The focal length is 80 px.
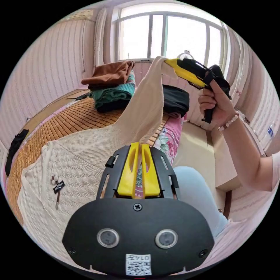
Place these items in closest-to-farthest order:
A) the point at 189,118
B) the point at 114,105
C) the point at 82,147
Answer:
the point at 82,147 < the point at 114,105 < the point at 189,118

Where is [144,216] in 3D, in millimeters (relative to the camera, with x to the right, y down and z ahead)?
(2, 47, 40)

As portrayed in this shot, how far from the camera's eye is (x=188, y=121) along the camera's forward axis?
1.605m

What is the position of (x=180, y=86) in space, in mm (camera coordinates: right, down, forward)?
(728, -1033, 1192)

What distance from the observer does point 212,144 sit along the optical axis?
4.169 ft

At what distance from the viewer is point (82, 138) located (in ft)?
1.075

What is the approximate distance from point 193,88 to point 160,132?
142.4cm

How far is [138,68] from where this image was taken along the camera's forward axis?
4.281 ft

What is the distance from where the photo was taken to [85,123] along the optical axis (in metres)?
0.443

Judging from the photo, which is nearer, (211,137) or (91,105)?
(91,105)

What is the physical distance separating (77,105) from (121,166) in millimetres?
955

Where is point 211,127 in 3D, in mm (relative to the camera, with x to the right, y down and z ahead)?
(1533, -333, 1388)

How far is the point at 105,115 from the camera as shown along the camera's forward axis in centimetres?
49.6

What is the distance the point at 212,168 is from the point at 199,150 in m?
0.386

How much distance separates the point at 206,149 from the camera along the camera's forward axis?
120.6 cm

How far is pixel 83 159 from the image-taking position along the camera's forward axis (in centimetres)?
26.5

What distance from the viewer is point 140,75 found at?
4.564ft

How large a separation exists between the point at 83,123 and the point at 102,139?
0.819 ft

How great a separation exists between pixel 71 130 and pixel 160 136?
0.532m

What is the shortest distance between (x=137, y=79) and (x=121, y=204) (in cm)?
202.1

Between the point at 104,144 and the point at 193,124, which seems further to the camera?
the point at 193,124

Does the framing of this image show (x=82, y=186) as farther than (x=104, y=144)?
No

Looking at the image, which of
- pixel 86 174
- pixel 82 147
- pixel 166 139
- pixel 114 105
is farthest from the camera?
pixel 114 105
